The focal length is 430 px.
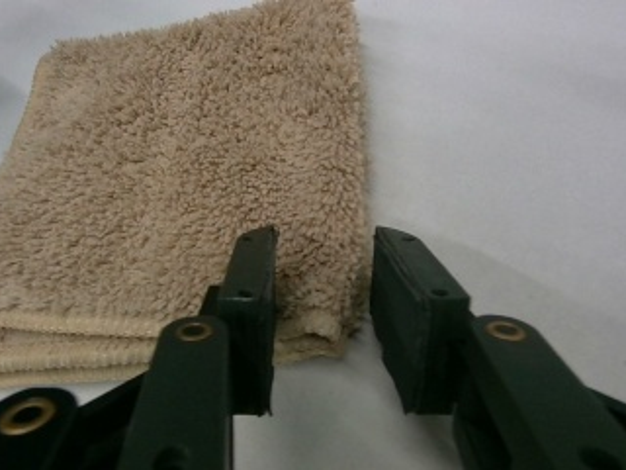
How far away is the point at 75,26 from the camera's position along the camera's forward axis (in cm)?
21.7

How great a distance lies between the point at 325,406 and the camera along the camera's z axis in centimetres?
10.4

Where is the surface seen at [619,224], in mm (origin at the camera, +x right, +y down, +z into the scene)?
(77, -3, 111)

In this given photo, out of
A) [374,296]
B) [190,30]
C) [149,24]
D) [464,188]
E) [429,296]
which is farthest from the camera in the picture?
[149,24]

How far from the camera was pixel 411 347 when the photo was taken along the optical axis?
0.073 meters

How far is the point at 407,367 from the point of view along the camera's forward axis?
2.96 inches

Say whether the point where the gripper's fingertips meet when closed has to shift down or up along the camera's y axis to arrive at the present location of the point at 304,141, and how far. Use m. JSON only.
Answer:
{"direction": "up", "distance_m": 0.030}

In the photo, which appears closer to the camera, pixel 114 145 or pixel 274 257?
pixel 274 257

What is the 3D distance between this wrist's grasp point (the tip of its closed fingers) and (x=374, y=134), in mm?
52

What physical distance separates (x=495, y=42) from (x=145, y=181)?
0.125m

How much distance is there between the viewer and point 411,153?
134 millimetres

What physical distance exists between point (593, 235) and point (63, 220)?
0.138 meters

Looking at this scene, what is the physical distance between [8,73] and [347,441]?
0.239 meters

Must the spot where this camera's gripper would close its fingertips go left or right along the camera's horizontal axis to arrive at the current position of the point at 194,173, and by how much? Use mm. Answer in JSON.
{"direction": "left", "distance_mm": 34}

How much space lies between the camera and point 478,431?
66 millimetres

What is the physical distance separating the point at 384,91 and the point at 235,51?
0.052 meters

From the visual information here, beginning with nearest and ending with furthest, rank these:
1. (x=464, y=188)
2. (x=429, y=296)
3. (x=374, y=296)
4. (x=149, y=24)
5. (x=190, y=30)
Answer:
(x=429, y=296), (x=374, y=296), (x=464, y=188), (x=190, y=30), (x=149, y=24)

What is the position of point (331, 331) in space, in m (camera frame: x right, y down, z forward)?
(0.004, 0.019, 0.085)

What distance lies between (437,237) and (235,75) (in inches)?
3.13

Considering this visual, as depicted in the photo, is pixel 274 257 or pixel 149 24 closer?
pixel 274 257

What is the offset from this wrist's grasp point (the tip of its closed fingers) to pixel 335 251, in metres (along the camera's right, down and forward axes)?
(0.002, -0.003, -0.021)

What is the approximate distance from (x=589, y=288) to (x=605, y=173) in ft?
0.113

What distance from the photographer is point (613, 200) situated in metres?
0.114

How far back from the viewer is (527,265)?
11.1 cm

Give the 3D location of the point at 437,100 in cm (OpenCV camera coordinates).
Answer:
(4.1, -4.4, 14.2)

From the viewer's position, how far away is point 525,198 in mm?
119

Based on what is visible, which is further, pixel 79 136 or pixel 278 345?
pixel 79 136
